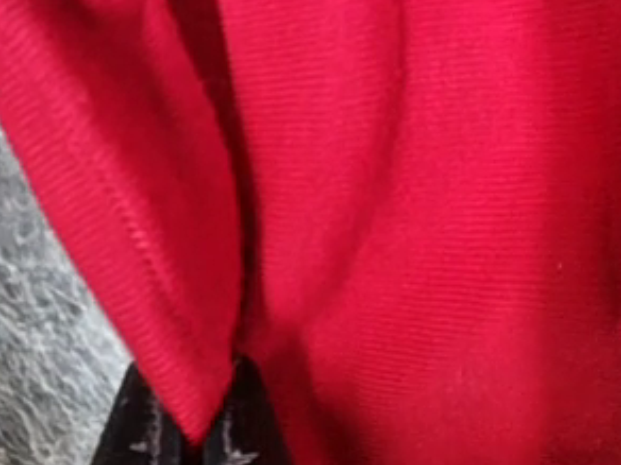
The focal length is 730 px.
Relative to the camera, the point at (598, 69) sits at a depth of 0.07 metres.
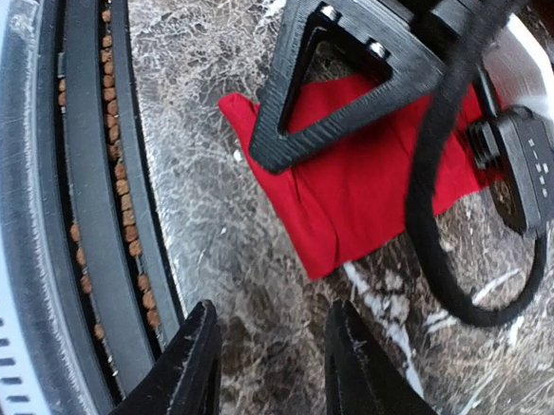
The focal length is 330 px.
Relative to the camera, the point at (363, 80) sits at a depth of 0.15 metres.
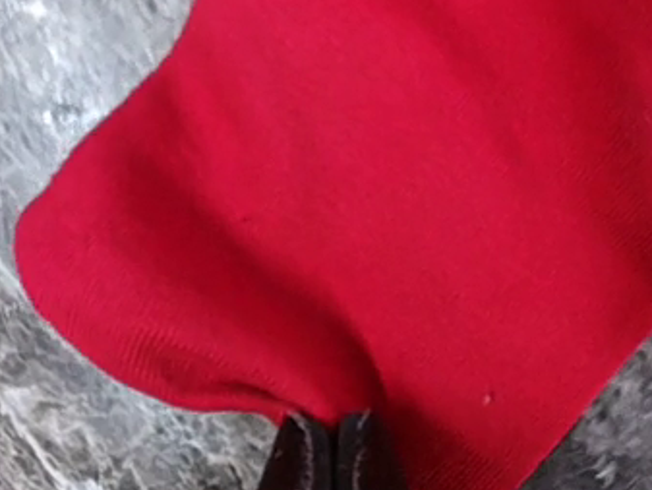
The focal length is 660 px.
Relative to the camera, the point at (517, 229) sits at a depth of 0.09 metres.
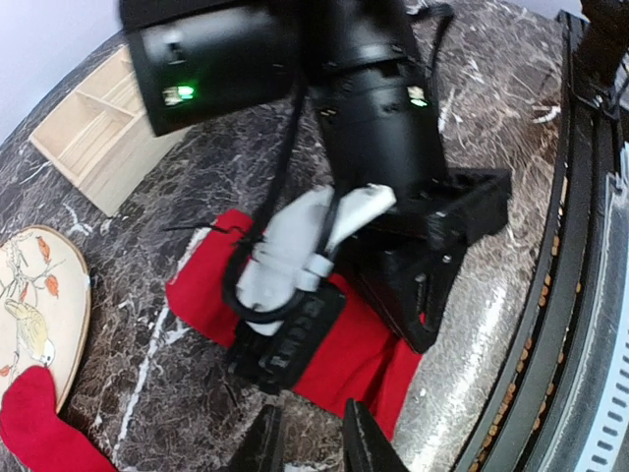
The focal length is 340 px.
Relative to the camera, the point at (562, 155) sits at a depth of 0.25 metres.
